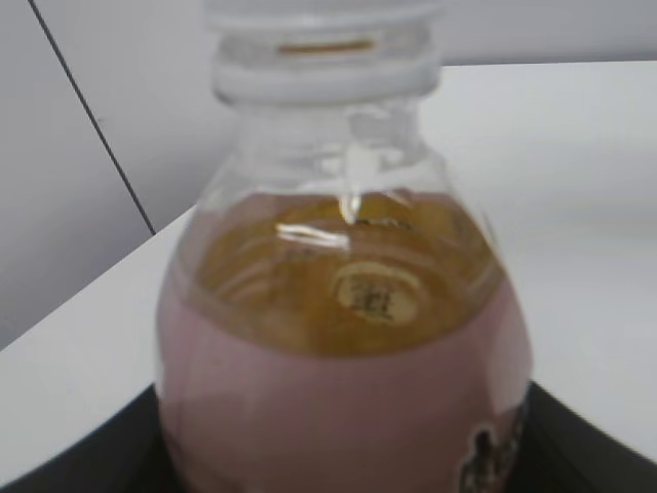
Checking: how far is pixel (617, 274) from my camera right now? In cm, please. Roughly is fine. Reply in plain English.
The camera sees pixel (617, 274) at a depth of 28 centimeters.

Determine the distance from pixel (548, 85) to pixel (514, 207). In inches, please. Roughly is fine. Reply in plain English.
Measured in 3D, the distance from pixel (548, 85) to pixel (514, 207) is 8 inches.

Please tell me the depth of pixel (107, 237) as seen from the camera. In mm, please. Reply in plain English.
The depth of pixel (107, 237) is 510 millimeters.

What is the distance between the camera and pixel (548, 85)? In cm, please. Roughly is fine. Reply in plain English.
Along the camera's viewing axis, pixel (548, 85) is 50 centimeters out.

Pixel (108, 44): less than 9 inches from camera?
no

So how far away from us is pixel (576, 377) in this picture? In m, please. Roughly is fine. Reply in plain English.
The range from the camera to pixel (576, 377) is 0.24 meters.

